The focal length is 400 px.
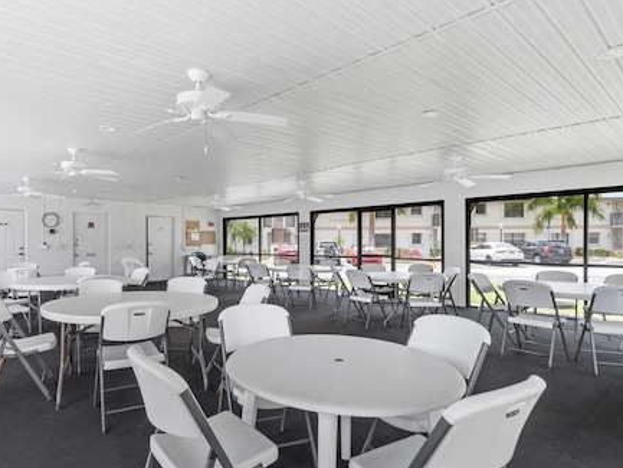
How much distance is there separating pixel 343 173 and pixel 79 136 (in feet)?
14.8

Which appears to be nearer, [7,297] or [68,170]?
[68,170]

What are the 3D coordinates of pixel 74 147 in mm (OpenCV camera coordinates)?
(-3126, -1133, 4880)

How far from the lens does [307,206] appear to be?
11156 mm

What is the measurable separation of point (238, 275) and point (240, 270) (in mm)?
1845

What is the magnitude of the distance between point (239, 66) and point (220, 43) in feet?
1.13

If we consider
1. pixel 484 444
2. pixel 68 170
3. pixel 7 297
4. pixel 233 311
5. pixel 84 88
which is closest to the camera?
pixel 484 444

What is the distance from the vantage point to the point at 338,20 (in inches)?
95.2

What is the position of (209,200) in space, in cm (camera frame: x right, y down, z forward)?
(-306, -96, 1143)

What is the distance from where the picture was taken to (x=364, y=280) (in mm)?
6479

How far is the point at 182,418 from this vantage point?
4.22 ft

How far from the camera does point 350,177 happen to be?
8047 millimetres

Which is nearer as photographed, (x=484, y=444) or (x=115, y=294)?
(x=484, y=444)

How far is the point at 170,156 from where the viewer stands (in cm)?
563

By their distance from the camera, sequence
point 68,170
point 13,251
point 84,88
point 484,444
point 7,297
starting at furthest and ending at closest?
point 13,251, point 7,297, point 68,170, point 84,88, point 484,444

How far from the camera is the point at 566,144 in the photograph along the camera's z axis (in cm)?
568

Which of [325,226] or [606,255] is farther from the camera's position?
[325,226]

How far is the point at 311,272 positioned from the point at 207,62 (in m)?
5.68

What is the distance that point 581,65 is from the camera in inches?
127

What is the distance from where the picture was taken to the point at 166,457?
1.46 m

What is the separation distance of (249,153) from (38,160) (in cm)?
323

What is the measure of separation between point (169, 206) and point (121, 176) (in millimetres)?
5342

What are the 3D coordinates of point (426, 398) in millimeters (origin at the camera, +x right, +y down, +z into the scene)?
(403, 593, 1473)
